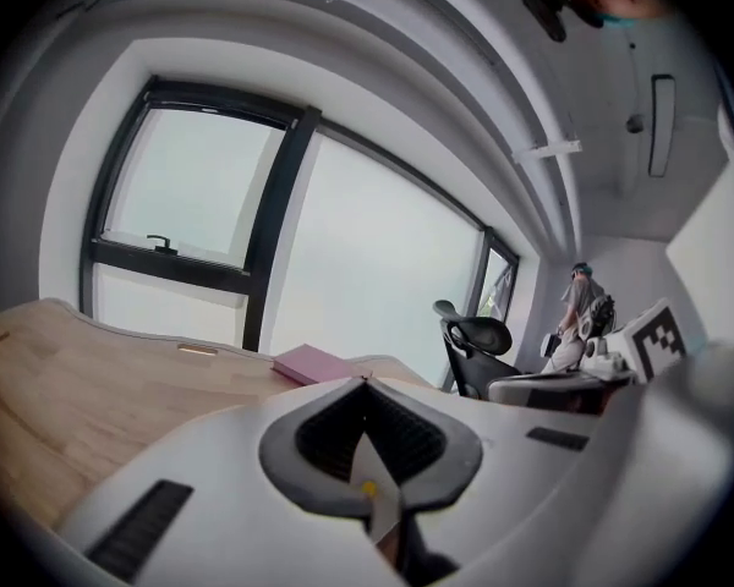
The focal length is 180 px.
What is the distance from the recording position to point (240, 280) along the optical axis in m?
0.682

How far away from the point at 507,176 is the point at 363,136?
1.090 meters

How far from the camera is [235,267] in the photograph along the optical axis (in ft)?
2.294

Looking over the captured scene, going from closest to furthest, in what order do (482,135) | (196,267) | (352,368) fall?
(352,368) < (196,267) < (482,135)

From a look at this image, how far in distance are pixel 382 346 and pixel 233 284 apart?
0.955 metres

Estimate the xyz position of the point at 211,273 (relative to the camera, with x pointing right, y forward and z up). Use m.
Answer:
(-0.650, 0.628, 0.081)

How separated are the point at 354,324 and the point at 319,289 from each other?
304 mm

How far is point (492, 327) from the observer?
0.486 metres

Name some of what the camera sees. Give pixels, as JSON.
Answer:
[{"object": "person", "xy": [573, 322]}]

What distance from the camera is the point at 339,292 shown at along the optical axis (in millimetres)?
1006

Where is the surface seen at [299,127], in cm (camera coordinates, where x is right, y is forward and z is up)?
(-30.8, 64.0, 76.4)

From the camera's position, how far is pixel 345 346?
1089mm

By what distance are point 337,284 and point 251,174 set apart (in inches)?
27.52

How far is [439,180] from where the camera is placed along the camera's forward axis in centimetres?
107.3

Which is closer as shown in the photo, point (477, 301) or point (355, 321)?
point (355, 321)

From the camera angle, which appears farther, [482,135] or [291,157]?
[482,135]

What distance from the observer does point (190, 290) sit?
24.46 inches

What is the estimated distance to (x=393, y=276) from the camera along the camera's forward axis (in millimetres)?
1167
